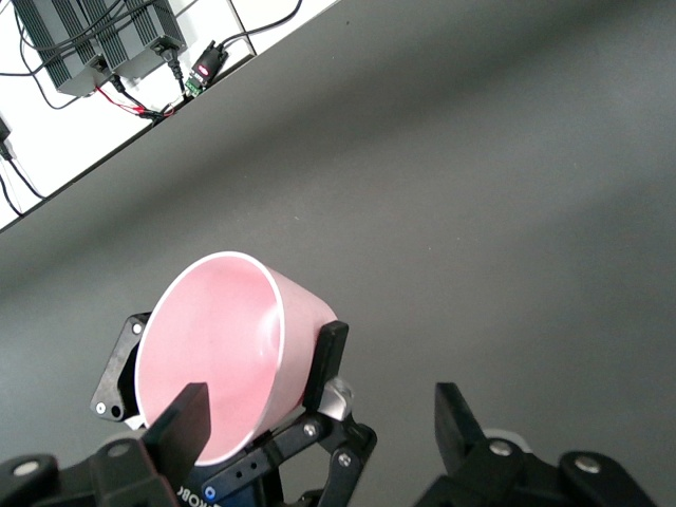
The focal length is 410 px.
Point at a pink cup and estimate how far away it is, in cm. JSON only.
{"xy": [233, 326], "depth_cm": 20.7}
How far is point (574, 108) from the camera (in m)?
0.51
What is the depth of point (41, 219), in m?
0.81
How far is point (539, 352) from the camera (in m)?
0.57
